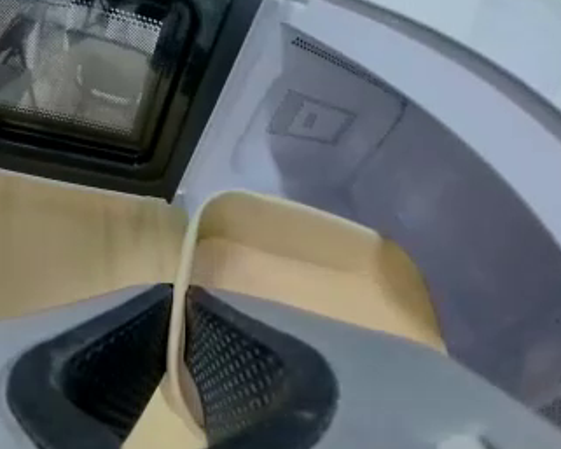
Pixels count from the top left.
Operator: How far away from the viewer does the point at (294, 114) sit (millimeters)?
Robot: 322 mm.
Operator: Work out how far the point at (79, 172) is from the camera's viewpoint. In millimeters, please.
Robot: 222 mm.
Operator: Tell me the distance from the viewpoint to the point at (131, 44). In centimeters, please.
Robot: 15.3 cm.
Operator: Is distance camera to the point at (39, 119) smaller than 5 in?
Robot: No.
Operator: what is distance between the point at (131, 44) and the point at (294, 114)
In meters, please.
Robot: 0.216 m.
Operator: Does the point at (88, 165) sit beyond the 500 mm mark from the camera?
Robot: No.
